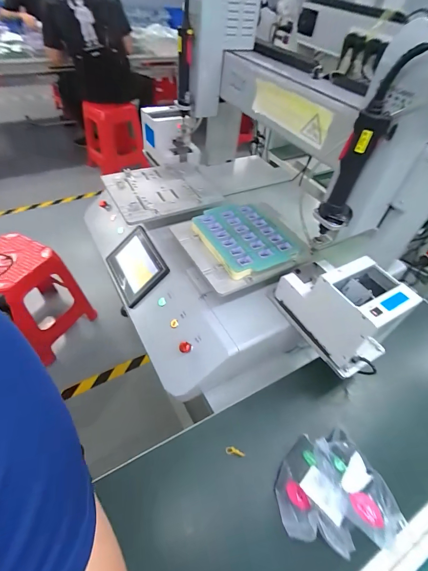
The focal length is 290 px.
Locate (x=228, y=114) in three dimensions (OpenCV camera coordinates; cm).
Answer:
(5.4, -62.2, 105.8)

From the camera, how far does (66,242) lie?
264.8 cm

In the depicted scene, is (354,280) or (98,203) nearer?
(354,280)

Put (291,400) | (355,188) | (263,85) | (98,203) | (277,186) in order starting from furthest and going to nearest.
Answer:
(277,186) > (98,203) > (263,85) > (291,400) > (355,188)

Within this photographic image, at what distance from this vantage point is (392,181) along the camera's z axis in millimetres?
494

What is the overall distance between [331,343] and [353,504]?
247mm

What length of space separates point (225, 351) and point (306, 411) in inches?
8.35

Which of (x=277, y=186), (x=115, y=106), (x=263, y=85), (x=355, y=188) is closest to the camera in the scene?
(x=355, y=188)

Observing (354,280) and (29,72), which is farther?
(29,72)

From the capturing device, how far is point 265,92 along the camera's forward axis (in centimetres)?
69.1

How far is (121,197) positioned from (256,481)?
29.41 inches

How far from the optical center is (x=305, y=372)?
638mm

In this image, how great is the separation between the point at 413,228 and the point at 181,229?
55.1 centimetres

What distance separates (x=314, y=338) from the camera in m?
0.589

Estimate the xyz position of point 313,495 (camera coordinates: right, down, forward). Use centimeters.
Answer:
(16.0, 33.6, 46.6)

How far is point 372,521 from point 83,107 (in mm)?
2729

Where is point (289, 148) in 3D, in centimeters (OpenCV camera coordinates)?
(34.5, -61.9, 132.2)

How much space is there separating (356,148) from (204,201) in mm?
454

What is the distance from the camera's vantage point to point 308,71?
668mm

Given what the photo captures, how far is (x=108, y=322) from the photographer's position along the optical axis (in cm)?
154.8

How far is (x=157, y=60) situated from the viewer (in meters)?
2.316

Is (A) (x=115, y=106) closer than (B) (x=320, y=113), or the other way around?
(B) (x=320, y=113)

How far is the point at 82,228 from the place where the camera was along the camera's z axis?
2.555 metres
